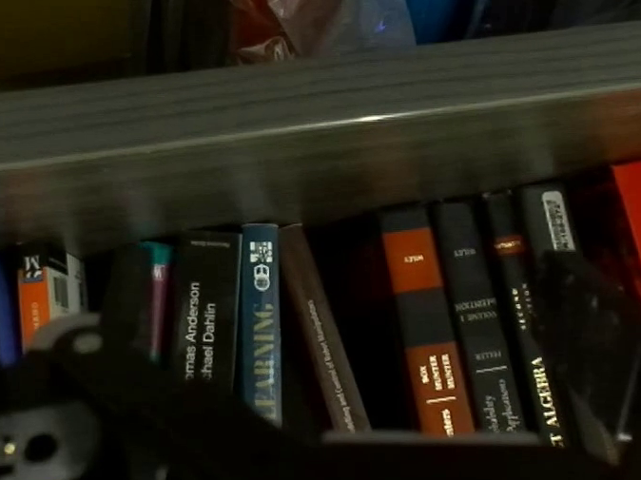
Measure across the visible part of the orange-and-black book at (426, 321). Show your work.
Actual size ≈ 2.8 cm
Opposite edges: (400, 327), (449, 317)
Size in pixels = sqrt((449 - 400)^2 + (327 - 317)^2) = 50 px
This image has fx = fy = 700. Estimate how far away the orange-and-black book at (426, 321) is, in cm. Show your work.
Distance from the camera = focal length * actual size / size in pixels = 700 * 2.8 / 50 = 39.2 cm
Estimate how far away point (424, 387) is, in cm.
38.0
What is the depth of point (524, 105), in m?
0.237
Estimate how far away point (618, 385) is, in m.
0.128
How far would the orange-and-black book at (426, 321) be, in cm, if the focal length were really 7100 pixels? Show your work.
Distance from the camera = focal length * actual size / size in pixels = 7100 * 2.8 / 50 = 397.6 cm
